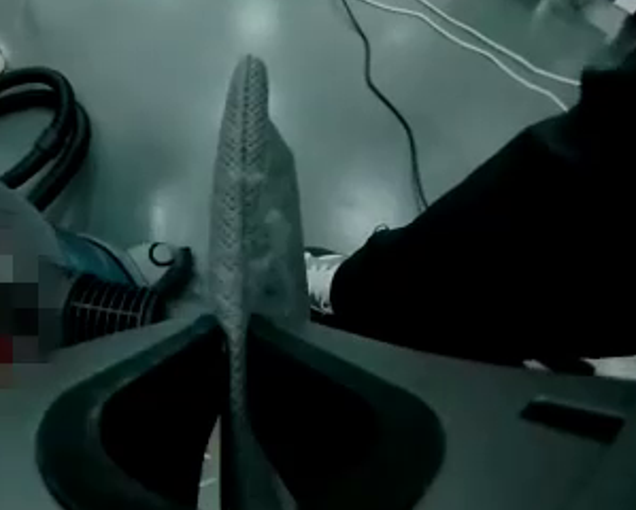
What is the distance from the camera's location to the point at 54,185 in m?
0.441

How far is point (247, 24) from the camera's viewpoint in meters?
0.662

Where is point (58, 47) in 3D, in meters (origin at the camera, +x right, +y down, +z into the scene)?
(-0.674, -0.526, 0.543)

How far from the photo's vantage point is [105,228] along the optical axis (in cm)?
53.1

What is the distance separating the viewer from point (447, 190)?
2.266 ft

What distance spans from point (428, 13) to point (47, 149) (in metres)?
1.052

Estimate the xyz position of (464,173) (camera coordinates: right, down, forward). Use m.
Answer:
(0.332, -0.166, 0.705)

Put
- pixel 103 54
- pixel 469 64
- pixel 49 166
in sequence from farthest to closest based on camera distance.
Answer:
pixel 469 64 > pixel 103 54 > pixel 49 166

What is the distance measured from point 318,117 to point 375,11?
1.375ft

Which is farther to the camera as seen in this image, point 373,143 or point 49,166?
point 373,143

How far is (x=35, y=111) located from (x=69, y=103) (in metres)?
0.166

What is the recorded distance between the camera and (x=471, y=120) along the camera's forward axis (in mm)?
736

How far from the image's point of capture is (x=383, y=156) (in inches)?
26.44

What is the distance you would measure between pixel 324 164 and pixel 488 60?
23.95 inches

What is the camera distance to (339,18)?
28.23 inches

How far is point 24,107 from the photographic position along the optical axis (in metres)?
0.496

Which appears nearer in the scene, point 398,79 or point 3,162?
point 3,162

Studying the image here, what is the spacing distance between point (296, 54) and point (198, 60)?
0.241 meters

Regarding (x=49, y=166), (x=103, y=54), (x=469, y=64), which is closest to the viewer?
(x=49, y=166)

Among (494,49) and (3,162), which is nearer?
(3,162)

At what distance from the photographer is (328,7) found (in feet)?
2.357

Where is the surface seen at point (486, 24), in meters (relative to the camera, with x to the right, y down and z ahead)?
(0.569, -0.660, 0.823)

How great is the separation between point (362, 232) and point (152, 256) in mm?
387
